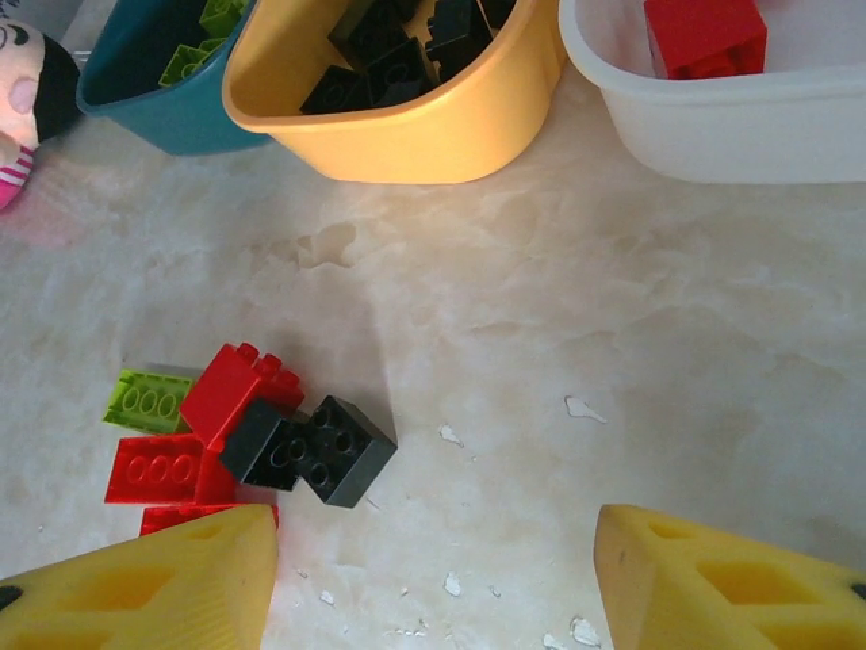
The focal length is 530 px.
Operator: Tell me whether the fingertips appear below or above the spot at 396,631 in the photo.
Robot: above
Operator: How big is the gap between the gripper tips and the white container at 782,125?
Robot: 147 mm
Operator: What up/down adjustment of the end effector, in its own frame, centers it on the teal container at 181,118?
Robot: 50 mm up
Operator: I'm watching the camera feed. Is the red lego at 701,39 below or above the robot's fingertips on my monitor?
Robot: above
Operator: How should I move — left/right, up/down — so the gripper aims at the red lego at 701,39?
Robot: 95 mm to the right / 84 mm up
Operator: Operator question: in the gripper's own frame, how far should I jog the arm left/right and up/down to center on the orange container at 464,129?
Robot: 12 mm to the right / 53 mm up
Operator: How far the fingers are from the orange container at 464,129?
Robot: 162 mm
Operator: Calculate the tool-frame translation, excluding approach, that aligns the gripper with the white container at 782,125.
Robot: 99 mm to the right / 60 mm up
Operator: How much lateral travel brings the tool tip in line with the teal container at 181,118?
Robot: 149 mm to the left
